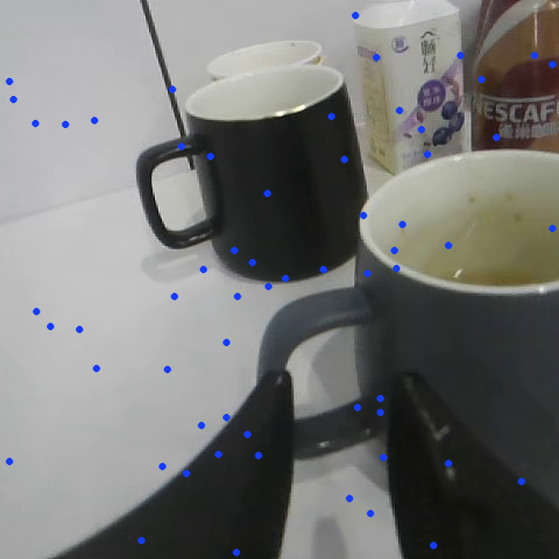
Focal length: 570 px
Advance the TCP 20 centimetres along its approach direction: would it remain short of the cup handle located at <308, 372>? No.
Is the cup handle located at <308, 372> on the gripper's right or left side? Left.
